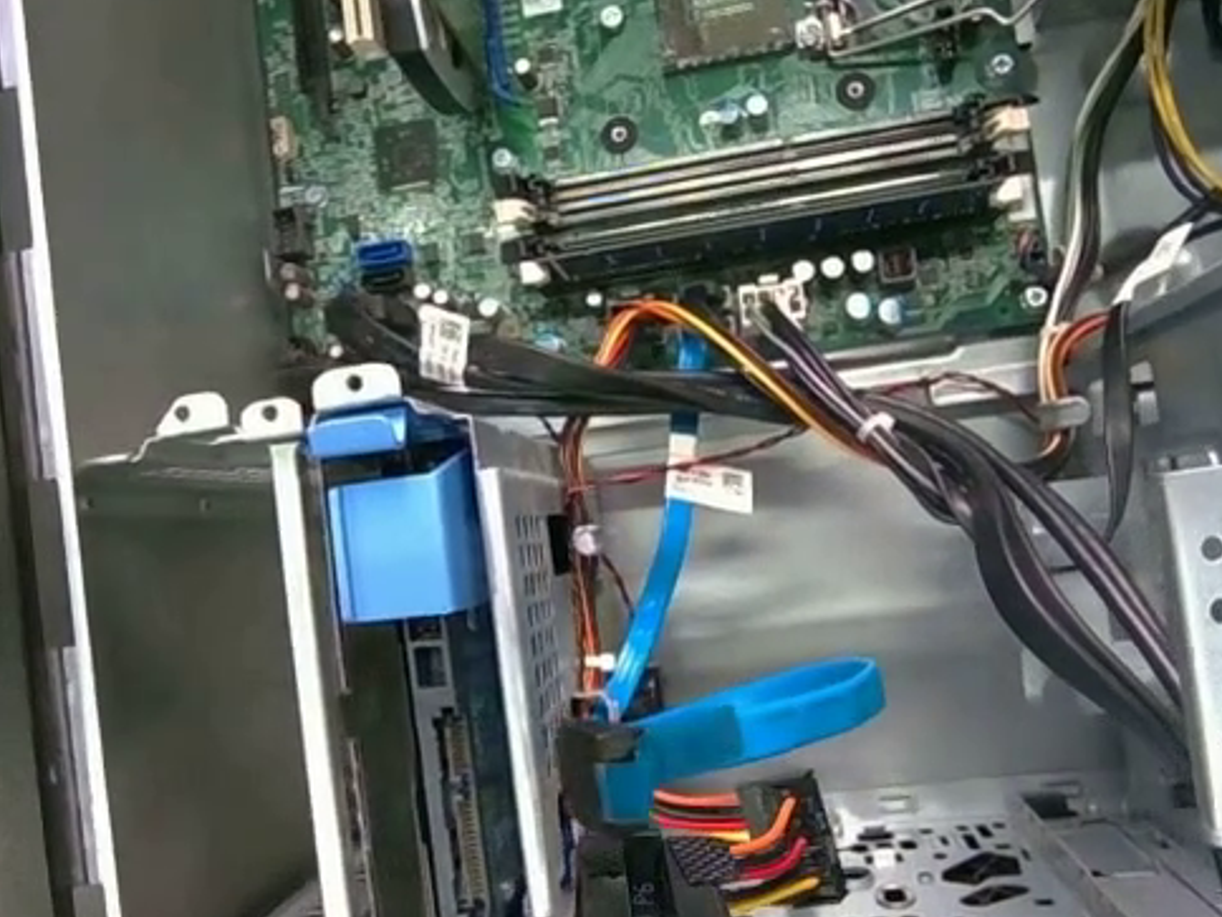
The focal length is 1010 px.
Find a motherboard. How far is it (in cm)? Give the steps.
Location: (564, 99)
Edge pixels: (271, 117), (1026, 117)
Apparent span = 1026 − 271 = 755 px
True span ≈ 24.2 cm
Distance from the camera = focal length × true span / apparent span = 1010 × 24.2 / 755 = 32.4 cm
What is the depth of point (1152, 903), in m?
0.225
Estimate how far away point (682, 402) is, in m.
0.270
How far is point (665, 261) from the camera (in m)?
0.309
